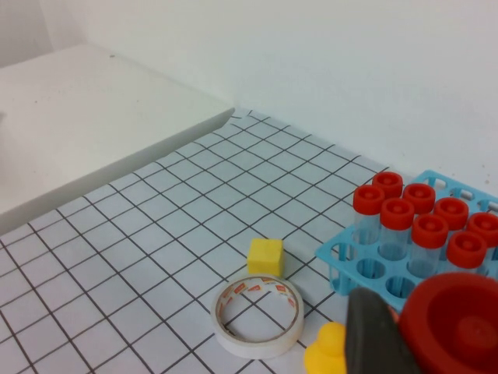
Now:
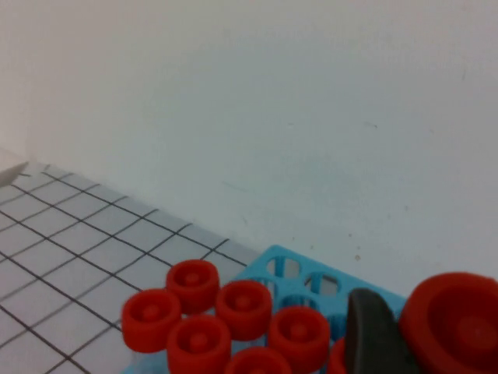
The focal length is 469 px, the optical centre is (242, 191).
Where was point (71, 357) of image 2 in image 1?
[300, 227]
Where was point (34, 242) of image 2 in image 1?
[259, 162]
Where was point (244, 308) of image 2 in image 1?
[419, 197]
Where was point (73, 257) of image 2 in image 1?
[286, 173]
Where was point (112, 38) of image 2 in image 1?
[317, 25]
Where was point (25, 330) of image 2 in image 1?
[270, 212]
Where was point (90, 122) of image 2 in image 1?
[291, 82]
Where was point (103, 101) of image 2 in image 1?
[304, 67]
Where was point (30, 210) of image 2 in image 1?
[250, 142]
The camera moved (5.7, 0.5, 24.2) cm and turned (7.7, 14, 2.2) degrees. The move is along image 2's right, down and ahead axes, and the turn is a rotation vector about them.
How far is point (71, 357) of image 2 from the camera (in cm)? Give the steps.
Same point in image 1: (300, 227)
Lens distortion: small
Corrected for the turn = (300, 227) rotated by (-7.7, -14, -2.2) degrees = (187, 292)
Shift in x = 187 - 71 = 116 px
Pixels from centre = 187 - 242 = -55 px
Depth = (focal length * move right - pixels from centre * move ahead) / shift = (469 * 5.7 - (-55) * 24.2) / 116 = (2673.3 - (-1331)) / 116 = 4004.3 / 116 = 34.5 cm
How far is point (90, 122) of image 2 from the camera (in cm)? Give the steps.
Same point in image 1: (291, 82)
Lens distortion: small
Corrected for the turn = (291, 82) rotated by (-7.7, -14, -2.2) degrees = (173, 147)
Shift in x = 173 - 90 = 83 px
Pixels from centre = 173 - 242 = -69 px
Depth = (focal length * move right - pixels from centre * move ahead) / shift = (469 * 5.7 - (-69) * 24.2) / 83 = (2673.3 - (-1669.8)) / 83 = 4343.1 / 83 = 52.3 cm
